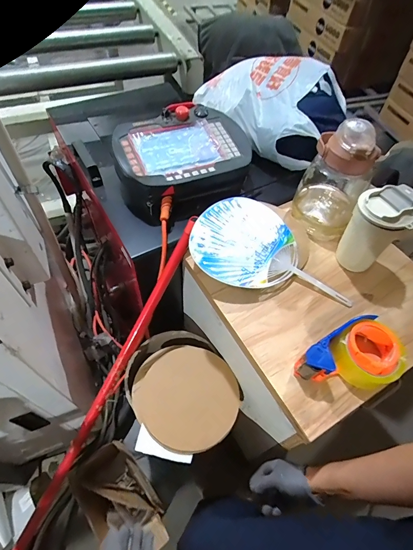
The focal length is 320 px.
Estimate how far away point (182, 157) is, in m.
0.65
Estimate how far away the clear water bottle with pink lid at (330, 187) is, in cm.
62.3
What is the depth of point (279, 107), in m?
0.70
